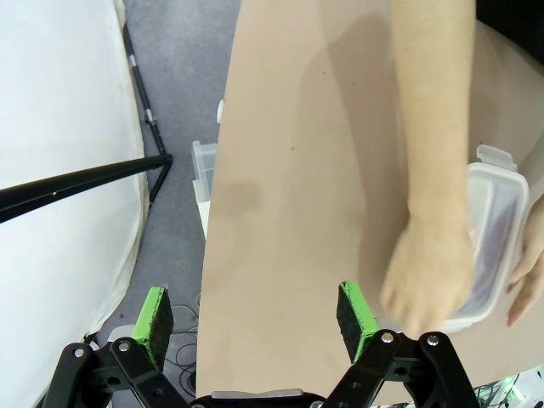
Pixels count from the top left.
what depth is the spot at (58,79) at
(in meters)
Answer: About 0.636 m from the camera.
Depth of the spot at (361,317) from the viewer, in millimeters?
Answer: About 113 mm.
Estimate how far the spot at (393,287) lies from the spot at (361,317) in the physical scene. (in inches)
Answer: My estimate is 8.0 in.
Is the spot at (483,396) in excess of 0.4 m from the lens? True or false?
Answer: True.
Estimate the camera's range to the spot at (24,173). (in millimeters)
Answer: Around 513 mm.
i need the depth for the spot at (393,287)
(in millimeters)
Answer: 292 mm.
